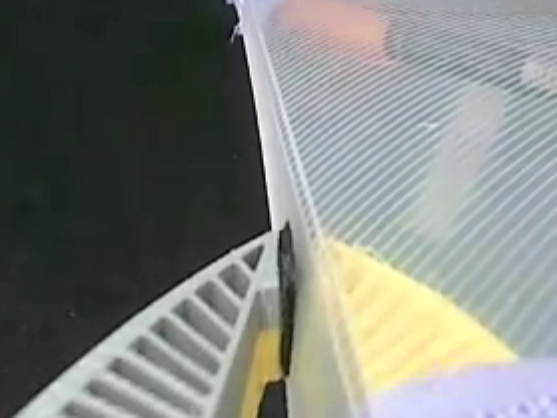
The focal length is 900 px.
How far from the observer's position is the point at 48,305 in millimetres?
306

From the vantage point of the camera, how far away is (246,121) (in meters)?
0.305

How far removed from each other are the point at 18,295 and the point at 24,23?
0.282 feet

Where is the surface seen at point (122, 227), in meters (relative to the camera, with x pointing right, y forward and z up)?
(-0.050, 0.306, -0.005)

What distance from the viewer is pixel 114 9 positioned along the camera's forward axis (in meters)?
0.299

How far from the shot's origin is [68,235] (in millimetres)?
305

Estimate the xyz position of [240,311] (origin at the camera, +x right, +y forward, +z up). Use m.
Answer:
(-0.005, 0.124, -0.013)

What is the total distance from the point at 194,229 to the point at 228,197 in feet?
0.050

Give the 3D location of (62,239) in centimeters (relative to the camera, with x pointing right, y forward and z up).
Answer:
(-6.8, 30.5, -0.9)

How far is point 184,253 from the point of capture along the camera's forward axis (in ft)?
1.009

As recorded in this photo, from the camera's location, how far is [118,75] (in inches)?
11.89

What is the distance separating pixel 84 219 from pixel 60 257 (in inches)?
0.55

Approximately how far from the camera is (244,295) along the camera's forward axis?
13.2 centimetres

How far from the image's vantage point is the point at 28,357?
0.307m

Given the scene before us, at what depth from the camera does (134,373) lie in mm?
109
